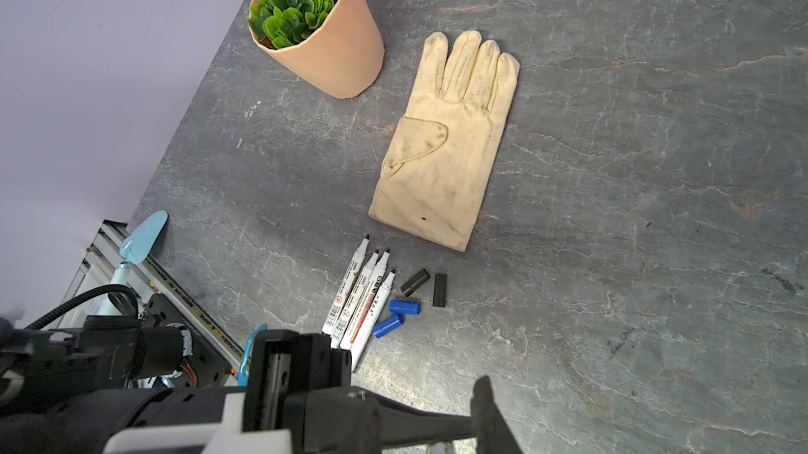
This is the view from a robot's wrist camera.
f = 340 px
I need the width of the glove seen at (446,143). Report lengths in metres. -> 0.130
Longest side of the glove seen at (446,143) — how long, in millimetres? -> 246
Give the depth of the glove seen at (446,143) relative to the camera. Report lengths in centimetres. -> 40.8
